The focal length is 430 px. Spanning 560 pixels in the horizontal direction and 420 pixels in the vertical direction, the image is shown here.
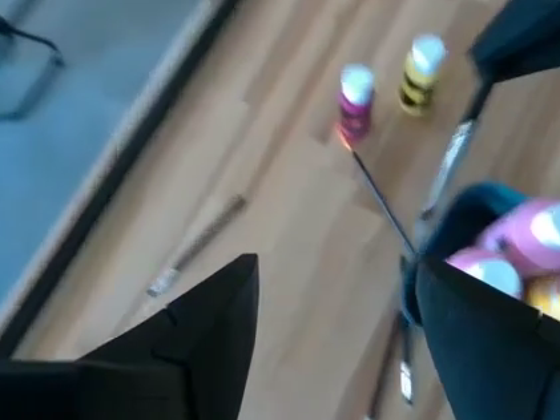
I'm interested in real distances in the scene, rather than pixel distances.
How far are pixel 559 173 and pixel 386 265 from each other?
0.205 metres

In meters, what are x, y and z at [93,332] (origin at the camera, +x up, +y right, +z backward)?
(-0.129, -0.195, -0.460)

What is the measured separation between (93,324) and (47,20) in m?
1.640

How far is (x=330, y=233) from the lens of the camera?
451mm

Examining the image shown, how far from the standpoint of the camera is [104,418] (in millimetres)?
38

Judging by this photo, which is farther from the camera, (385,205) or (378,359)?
(385,205)

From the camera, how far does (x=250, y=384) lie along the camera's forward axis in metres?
0.424

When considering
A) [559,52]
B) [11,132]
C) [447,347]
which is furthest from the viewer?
[11,132]

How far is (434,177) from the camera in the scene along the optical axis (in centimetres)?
45.0

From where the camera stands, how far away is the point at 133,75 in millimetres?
1559

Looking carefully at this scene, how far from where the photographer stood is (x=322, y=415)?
0.408m

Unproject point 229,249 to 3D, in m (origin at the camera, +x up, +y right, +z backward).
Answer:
(-0.042, -0.053, -0.462)

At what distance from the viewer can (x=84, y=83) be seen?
158.0cm

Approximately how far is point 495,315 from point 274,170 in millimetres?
414

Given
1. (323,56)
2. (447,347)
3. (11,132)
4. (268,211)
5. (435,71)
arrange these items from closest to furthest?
(447,347)
(435,71)
(268,211)
(323,56)
(11,132)

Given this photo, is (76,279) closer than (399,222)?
No

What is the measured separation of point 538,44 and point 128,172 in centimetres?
43.2

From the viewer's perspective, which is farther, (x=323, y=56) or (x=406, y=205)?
(x=323, y=56)

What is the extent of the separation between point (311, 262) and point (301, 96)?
193 mm

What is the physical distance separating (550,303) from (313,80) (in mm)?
332

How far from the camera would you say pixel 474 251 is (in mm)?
296

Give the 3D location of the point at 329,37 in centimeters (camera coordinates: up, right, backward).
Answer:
(20.6, 5.9, -51.1)

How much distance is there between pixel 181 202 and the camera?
48.4 cm
